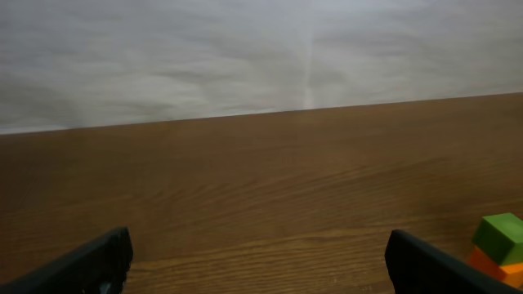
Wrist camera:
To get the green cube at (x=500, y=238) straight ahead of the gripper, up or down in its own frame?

down

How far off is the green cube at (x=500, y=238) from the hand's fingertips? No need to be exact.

23 centimeters

